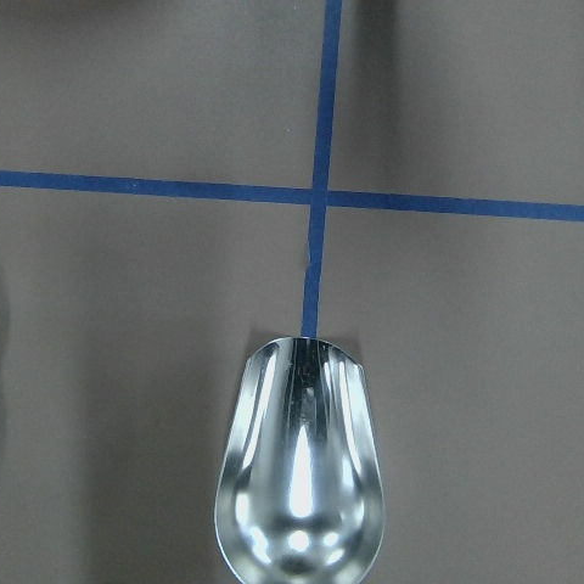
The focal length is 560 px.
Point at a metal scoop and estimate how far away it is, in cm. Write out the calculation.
Pixel: (296, 476)
Opposite edges: (224, 460), (377, 460)
Size in pixels = 377 − 224 = 153 px
Actual size ≈ 9.3 cm
Distance from the camera = focal length × actual size / size in pixels = 560 × 9.3 / 153 = 34.0 cm
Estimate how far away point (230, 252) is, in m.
0.36
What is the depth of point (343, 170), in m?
0.36
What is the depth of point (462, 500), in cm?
35.7
